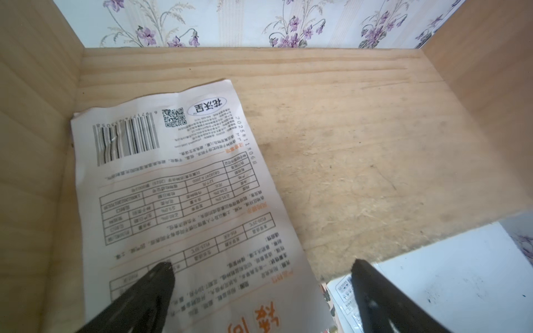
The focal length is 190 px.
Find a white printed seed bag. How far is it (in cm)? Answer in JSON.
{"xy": [178, 187], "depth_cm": 11.8}
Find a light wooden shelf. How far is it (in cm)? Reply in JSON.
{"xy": [374, 144], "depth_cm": 16.5}
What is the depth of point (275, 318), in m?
0.098
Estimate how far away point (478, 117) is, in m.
0.201
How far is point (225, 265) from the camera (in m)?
0.105
